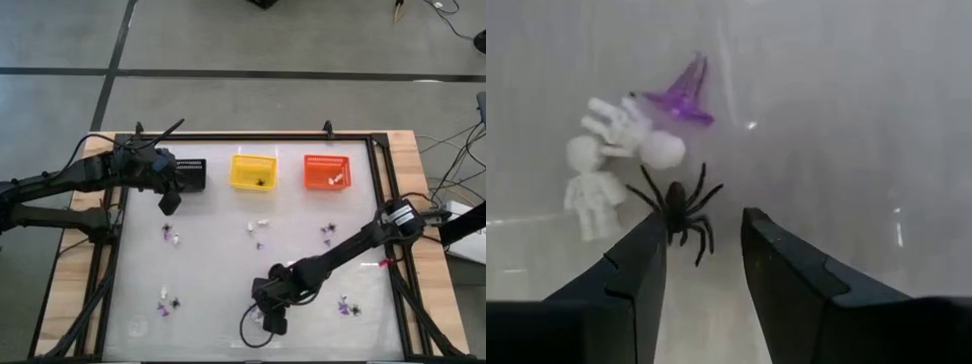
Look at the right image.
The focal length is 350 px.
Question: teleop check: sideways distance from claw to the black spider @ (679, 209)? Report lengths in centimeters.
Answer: Left by 1.1 cm.

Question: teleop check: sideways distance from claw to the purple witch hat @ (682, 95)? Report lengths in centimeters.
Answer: Left by 1.0 cm.

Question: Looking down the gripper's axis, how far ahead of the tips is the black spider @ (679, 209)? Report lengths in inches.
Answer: Approx. 0.2 in.

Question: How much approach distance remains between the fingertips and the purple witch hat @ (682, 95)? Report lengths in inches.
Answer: Approx. 0.6 in.

